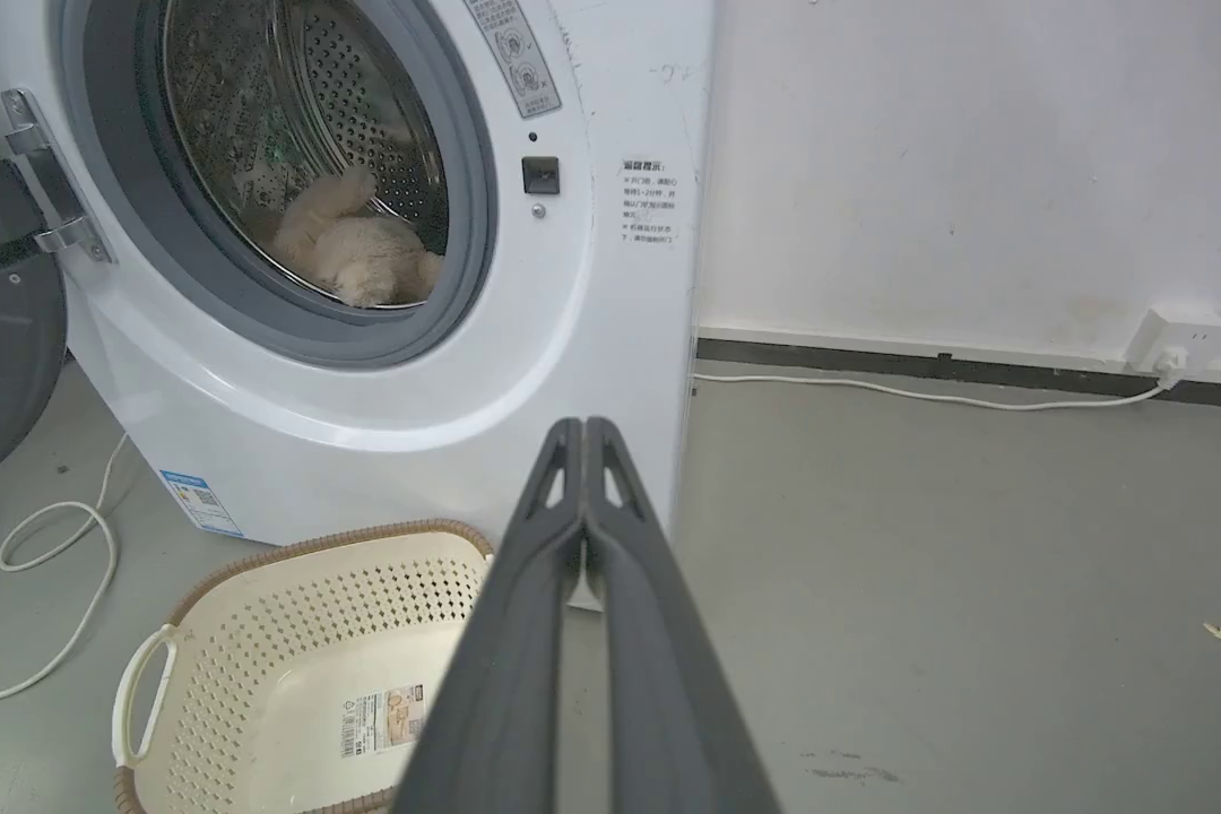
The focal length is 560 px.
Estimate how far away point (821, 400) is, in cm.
90.0
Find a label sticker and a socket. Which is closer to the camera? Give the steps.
Label sticker: pixel (384, 716), depth ≈ 59.4 cm
Socket: pixel (1184, 329), depth ≈ 74.8 cm
Depths: 59.4 < 74.8
Closer to the camera: label sticker
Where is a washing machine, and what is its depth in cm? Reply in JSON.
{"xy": [93, 137], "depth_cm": 42.4}
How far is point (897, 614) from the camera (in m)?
0.640
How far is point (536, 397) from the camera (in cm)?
44.8
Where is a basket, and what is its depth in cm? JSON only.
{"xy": [309, 637], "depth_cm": 62.8}
